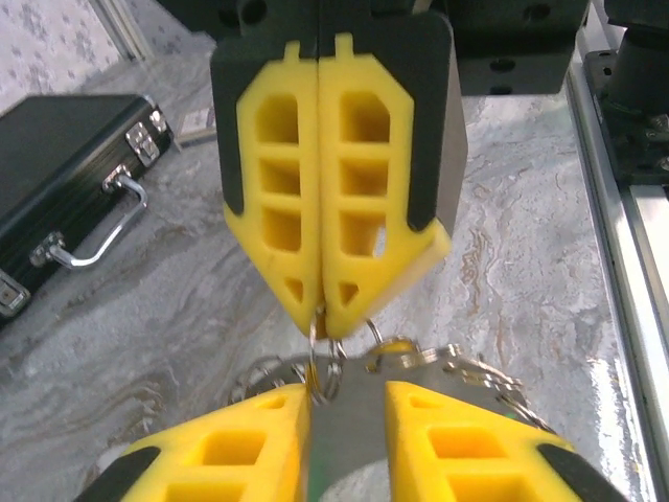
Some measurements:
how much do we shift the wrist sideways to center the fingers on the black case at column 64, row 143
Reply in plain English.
From here, 0.277 m to the left.
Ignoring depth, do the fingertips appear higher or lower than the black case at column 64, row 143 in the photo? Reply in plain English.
The fingertips are lower in the photo.
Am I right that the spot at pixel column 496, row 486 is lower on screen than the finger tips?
Yes.
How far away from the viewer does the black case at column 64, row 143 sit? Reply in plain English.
I'd say 0.400 m.
